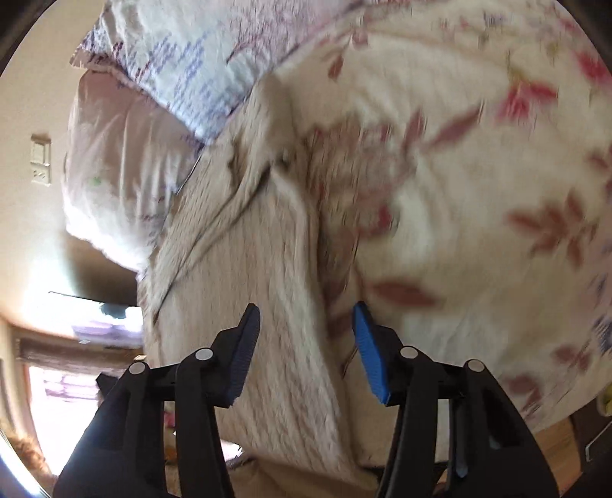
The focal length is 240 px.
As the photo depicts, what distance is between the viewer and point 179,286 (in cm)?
33.9

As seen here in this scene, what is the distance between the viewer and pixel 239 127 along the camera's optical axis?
0.269 meters

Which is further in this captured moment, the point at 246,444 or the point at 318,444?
the point at 246,444

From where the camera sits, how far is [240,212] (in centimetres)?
21.5

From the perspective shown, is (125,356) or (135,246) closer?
(135,246)

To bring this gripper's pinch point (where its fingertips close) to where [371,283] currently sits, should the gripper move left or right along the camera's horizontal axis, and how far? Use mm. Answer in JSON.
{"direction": "right", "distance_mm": 35}

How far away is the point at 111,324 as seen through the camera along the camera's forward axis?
2.023 metres

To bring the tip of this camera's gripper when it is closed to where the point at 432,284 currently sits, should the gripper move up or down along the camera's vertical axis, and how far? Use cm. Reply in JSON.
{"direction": "up", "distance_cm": 2.0}

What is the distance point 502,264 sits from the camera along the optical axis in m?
0.078

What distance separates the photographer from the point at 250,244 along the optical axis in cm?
20.1

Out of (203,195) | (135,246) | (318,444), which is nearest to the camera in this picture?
(318,444)

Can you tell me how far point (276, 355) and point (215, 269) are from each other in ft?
0.427

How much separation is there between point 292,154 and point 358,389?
0.162 meters

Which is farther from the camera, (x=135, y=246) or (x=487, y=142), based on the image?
(x=135, y=246)

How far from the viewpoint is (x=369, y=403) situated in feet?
0.347

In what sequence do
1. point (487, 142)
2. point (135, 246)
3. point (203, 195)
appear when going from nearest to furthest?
point (487, 142) → point (203, 195) → point (135, 246)

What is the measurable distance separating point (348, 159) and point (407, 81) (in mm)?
73

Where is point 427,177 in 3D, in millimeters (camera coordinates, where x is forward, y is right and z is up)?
(108, 64, 38)

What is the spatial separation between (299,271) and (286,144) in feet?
0.307

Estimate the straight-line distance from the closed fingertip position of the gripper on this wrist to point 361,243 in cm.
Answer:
5.1

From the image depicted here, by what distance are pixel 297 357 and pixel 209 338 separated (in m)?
0.145

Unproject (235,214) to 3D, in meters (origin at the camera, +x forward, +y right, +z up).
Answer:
(0.220, -0.068, 0.033)

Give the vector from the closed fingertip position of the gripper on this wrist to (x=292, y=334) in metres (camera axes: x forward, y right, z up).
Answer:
(0.020, -0.010, -0.020)

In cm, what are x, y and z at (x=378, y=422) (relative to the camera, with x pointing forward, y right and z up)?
(9.9, 4.0, -9.5)

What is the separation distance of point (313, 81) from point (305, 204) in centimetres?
14.8

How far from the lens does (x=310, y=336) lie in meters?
0.137

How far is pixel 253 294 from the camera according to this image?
18.7 centimetres
